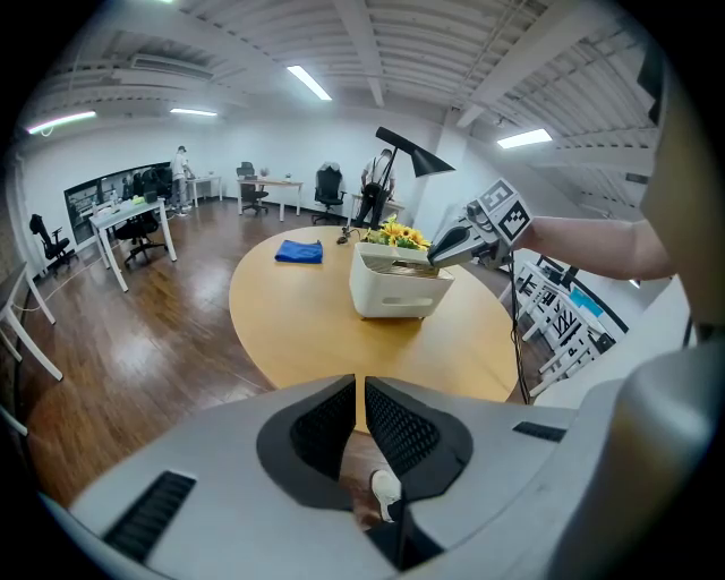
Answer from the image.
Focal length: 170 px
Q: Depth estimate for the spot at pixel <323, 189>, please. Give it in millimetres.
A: About 3127 millimetres
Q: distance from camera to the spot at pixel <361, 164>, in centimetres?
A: About 304.0 centimetres
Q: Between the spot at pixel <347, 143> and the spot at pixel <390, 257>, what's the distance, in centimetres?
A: About 384.2 centimetres
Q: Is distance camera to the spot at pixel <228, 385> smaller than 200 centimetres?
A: Yes
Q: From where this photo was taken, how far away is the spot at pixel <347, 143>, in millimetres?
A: About 2873 millimetres
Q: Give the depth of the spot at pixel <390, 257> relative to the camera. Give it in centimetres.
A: About 34.5 centimetres
